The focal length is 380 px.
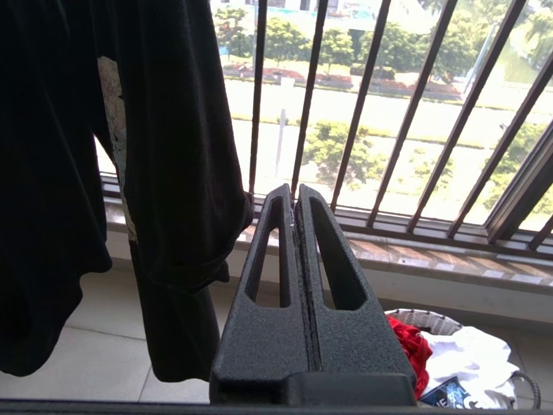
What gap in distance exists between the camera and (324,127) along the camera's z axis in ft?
3.34

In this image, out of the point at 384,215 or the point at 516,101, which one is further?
the point at 384,215

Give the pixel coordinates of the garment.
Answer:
(409, 346)

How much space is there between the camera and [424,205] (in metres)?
1.12

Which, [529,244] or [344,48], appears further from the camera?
[529,244]

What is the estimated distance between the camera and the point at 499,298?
1230 mm

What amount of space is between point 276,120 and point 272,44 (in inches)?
7.99

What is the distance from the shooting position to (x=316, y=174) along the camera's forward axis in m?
1.14

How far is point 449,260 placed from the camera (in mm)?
1186

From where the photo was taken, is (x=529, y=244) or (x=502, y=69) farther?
(x=529, y=244)

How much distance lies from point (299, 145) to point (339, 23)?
31.4cm

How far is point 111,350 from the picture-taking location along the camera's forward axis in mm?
1159

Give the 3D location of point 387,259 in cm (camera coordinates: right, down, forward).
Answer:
(34.4, 16.2, 117.1)

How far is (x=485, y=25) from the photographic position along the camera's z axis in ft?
2.65

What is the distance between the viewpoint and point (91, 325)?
47.55 inches

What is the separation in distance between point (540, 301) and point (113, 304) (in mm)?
1411

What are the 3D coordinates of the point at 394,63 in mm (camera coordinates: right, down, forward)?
(273, -335, 883)

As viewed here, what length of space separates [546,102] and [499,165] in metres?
0.20
